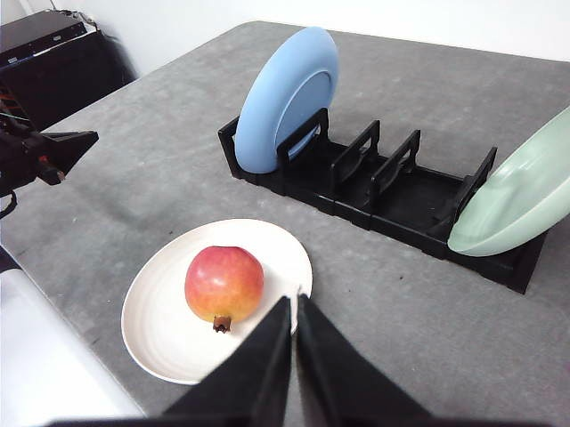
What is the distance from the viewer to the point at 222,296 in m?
0.383

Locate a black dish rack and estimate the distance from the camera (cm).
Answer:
[383,191], 49.0 cm

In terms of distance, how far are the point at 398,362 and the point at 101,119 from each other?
2.376 ft

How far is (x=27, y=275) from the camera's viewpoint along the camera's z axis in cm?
52.4

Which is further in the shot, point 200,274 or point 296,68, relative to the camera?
point 296,68

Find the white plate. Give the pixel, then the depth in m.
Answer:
[165, 333], 0.414 m

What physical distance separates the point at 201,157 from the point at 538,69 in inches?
22.45

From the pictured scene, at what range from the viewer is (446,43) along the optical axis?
785 mm

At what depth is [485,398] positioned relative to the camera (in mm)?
327

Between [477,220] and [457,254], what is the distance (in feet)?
0.162

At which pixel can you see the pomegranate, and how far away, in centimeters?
(223, 285), 38.3 centimeters

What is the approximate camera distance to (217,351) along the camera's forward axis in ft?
1.287

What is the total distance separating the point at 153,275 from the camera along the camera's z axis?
0.458 m

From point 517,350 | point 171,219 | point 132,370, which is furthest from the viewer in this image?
point 171,219

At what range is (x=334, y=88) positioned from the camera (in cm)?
54.0

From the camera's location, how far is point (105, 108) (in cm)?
84.1

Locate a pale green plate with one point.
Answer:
(520,200)

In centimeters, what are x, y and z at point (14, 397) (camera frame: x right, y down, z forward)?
(-27.6, 18.4, 39.8)

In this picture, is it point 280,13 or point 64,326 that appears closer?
point 64,326

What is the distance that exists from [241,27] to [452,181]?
2.612ft

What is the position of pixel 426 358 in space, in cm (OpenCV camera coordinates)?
(11.8, 13.0, 35.8)

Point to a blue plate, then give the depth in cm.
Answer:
[290,99], 45.7 cm
